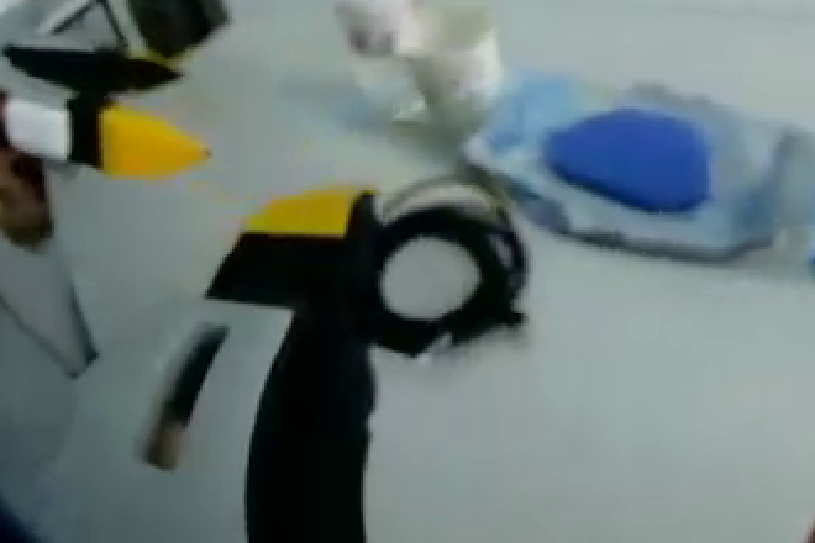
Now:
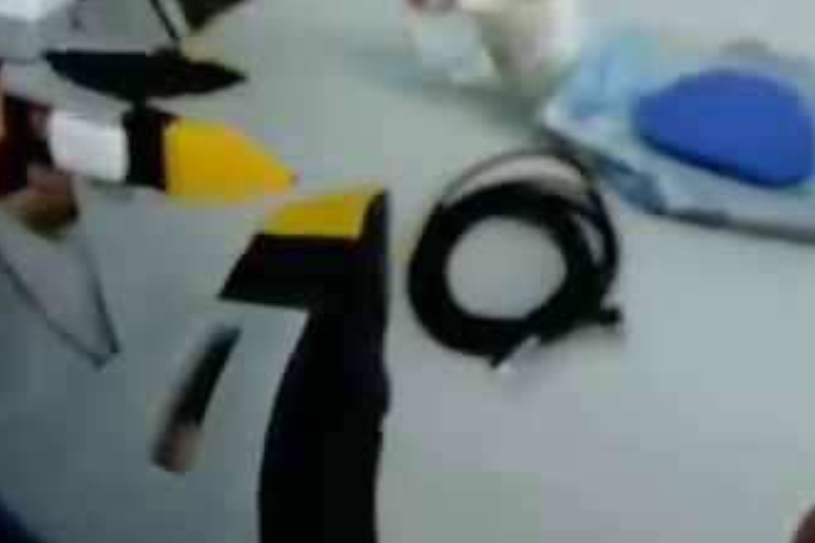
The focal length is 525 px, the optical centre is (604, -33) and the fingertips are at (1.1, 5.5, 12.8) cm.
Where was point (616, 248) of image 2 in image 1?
[524, 262]
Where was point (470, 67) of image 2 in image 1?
[406, 106]
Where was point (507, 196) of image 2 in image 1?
[433, 218]
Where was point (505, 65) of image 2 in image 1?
[434, 104]
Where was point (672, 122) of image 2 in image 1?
[579, 154]
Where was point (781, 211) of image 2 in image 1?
[672, 232]
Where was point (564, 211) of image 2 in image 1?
[480, 231]
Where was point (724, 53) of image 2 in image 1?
[630, 94]
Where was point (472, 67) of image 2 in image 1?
[408, 106]
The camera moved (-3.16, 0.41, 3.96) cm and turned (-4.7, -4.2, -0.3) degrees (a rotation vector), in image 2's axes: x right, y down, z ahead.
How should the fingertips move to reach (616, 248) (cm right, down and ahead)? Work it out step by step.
Same point in image 1: (524, 262)
Lens distortion: too large to triangulate
Estimated depth ≈ 22.8 cm
Right of the camera ≈ 0.6 cm
Down from the camera ≈ 13.6 cm
Offset = (right, down, depth) − fingertips = (0.6, 13.6, 22.8) − (1.1, 5.5, 12.8) = (-0.5, 8.1, 10.0) cm
Between the fingers? no
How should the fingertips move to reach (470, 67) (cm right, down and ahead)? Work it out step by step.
Same point in image 1: (406, 106)
Lens distortion: too large to triangulate
Estimated depth ≈ 37.3 cm
Right of the camera ≈ -9.9 cm
Down from the camera ≈ 7.4 cm
Offset = (right, down, depth) − fingertips = (-9.9, 7.4, 37.3) − (1.1, 5.5, 12.8) = (-11.0, 1.9, 24.5) cm
Between the fingers? no
